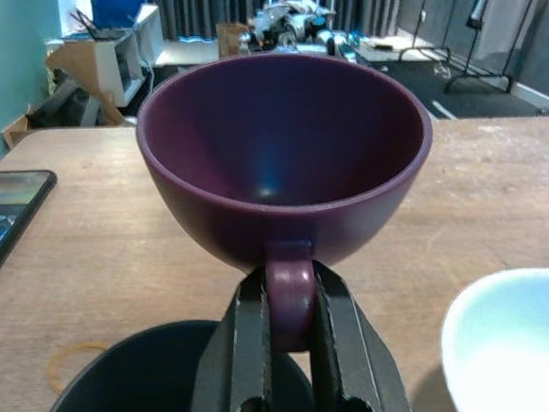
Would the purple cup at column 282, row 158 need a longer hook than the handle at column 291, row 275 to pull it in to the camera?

yes

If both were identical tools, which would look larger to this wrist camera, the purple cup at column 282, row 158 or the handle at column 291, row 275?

the handle

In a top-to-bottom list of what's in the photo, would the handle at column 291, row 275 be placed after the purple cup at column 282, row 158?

yes

